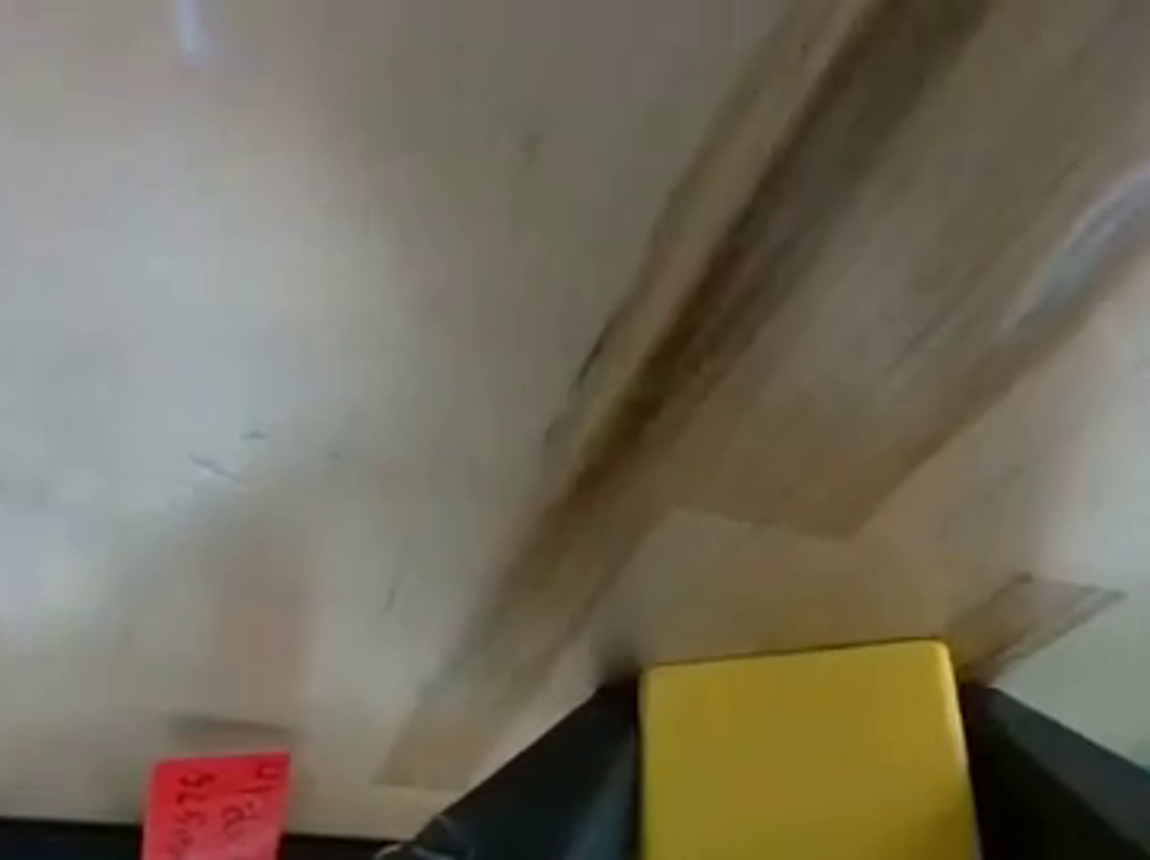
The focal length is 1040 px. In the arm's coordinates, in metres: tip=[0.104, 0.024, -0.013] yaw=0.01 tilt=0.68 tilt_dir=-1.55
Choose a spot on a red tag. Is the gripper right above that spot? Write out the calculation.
Red tag: pixel (208, 852)
Where the gripper would land: (821, 682)
Offset right in the picture ~ -0.070 m
Offset up in the picture ~ -0.015 m
Picture right, in the arm's axes = (cos(yaw), sin(yaw)) = (cos(0.01), sin(0.01)) = (1.000, 0.010)
Picture up, in the arm's axes = (-sin(yaw), cos(yaw)) = (-0.010, 1.000)
Move = offset right * picture right + offset up * picture up = -0.070 * (1.000, 0.010) + (-0.015) * (-0.010, 1.000) = (-0.070, -0.016) m
Goal = tip + move = (0.104, 0.024) + (-0.070, -0.016) = (0.034, 0.008) m
Distance to move = sqrt((-0.070)**2 + (-0.016)**2) = 0.072 m
Lined up (within 0.02 m)? 0.072 >= 0.02, so no
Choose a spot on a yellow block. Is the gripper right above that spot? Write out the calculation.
Yellow block: pixel (813, 829)
Where the gripper would land: (821, 682)
Offset right in the picture ~ -0.003 m
Offset up in the picture ~ 0.013 m (as if seen from straight overhead; perspective puts the point's pixel below the landing spot)
Picture right, in the arm's axes = (cos(yaw), sin(yaw)) = (cos(0.01), sin(0.01)) = (1.000, 0.010)
Picture up, in the arm's axes = (-sin(yaw), cos(yaw)) = (-0.010, 1.000)
Move = offset right * picture right + offset up * picture up = -0.003 * (1.000, 0.010) + 0.013 * (-0.010, 1.000) = (-0.003, 0.013) m
Goal = tip + move = (0.104, 0.024) + (-0.003, 0.013) = (0.101, 0.037) m
Distance to move = sqrt((-0.003)**2 + 0.013**2) = 0.013 m
Lined up (within 0.02 m)? 0.013 < 0.02, so yes
